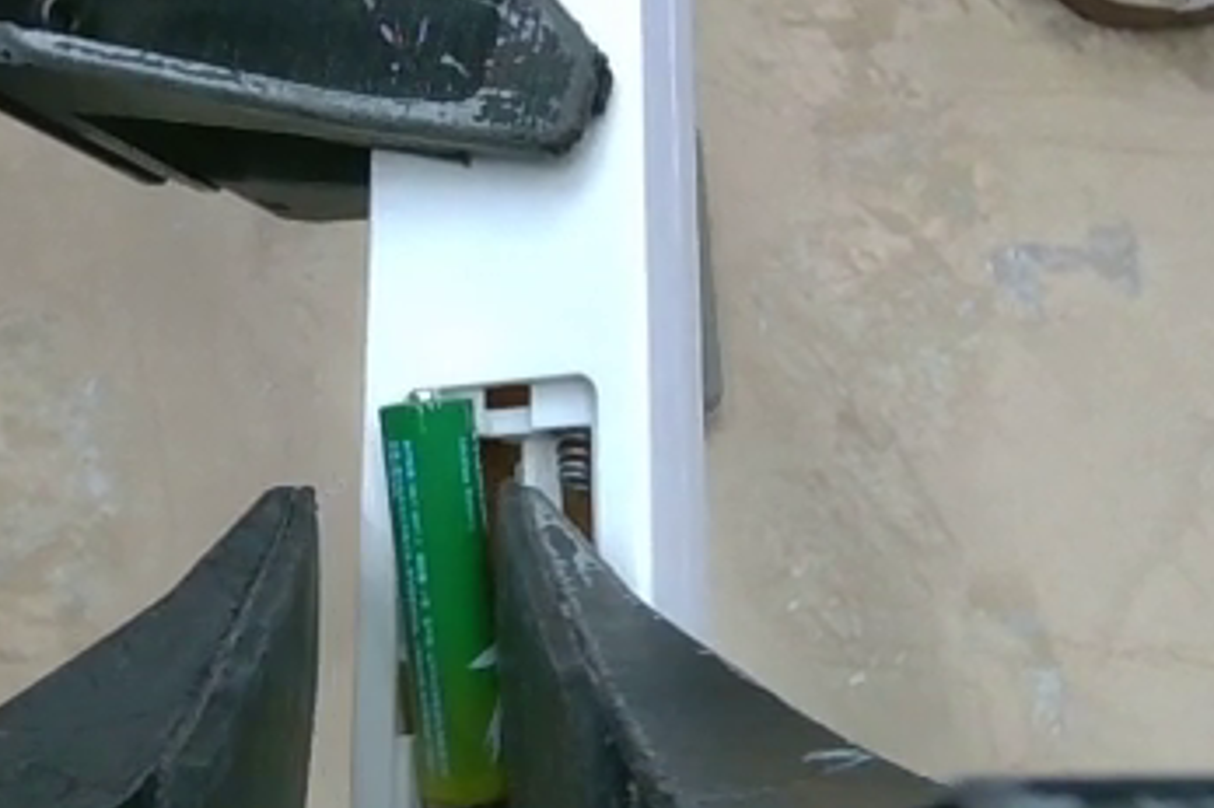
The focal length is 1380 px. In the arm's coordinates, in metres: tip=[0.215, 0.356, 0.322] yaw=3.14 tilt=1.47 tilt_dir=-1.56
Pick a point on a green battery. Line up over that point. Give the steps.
Green battery: pixel (432, 449)
Where the gripper would land: (403, 515)
Offset right in the picture ≈ 0.004 m
Offset up in the picture ≈ 0.004 m
Picture right, in the arm's axes = (cos(yaw), sin(yaw)) = (cos(3.14), sin(3.14)) = (-1.000, 0.002)
Picture up, in the arm's axes = (-sin(yaw), cos(yaw)) = (-0.002, -1.000)
Move = offset right × picture right + offset up × picture up = 0.004 × (-1.000, 0.002) + 0.004 × (-0.002, -1.000) = (-0.004, -0.004) m
Goal = tip + move = (0.215, 0.356) + (-0.004, -0.004) = (0.211, 0.352) m
Distance to move = √((-0.004)² + (-0.004)²) = 0.006 m
Lined up before the move (within 0.02 m)? 0.006 < 0.02, so yes
